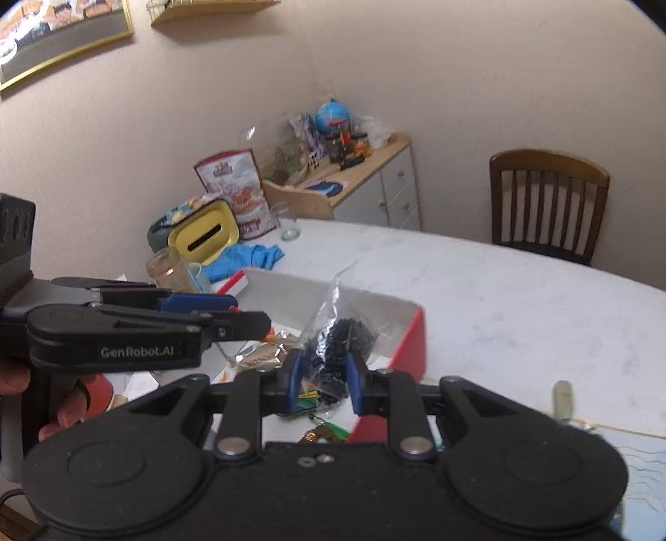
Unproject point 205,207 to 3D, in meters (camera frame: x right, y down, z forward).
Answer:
(-0.272, -0.174, 0.647)

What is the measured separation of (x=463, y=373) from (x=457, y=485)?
34.8cm

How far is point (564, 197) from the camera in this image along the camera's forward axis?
831mm

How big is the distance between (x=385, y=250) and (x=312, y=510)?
577 mm

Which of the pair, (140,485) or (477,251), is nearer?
(140,485)

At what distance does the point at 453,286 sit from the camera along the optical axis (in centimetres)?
47.1

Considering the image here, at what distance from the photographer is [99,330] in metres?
0.101

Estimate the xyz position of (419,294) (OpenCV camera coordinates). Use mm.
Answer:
(149, 16, 479)

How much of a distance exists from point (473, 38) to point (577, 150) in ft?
1.692

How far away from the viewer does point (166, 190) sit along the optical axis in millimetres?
726

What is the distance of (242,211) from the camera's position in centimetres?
73.3

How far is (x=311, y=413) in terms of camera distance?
35.6cm

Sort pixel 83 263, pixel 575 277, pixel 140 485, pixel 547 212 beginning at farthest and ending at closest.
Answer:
1. pixel 547 212
2. pixel 83 263
3. pixel 575 277
4. pixel 140 485

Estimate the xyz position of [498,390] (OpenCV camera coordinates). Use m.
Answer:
(0.206, 0.126, 0.314)

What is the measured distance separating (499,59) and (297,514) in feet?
3.835

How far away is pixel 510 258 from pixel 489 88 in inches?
28.75

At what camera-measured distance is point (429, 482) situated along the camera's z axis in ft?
0.152

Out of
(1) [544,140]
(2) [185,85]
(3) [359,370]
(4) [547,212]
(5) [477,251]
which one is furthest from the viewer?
(4) [547,212]

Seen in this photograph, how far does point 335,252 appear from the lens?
0.635 m

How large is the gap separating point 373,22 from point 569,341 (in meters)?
1.168

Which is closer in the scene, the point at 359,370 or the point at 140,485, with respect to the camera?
the point at 140,485

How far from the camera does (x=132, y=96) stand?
0.569m

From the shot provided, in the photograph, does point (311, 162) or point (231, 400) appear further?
point (311, 162)
